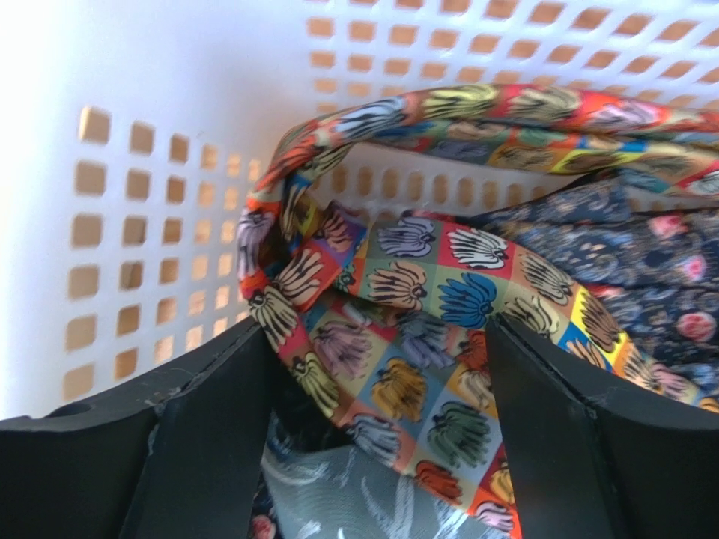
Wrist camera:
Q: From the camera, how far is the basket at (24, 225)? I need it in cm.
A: About 8.6 cm
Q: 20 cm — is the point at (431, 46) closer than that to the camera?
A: Yes
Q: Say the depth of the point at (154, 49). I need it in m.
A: About 0.105 m
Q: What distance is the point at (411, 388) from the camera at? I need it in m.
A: About 0.139 m
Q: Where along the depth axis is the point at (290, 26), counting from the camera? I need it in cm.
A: About 11.5 cm
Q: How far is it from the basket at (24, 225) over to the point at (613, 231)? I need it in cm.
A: About 15.7 cm
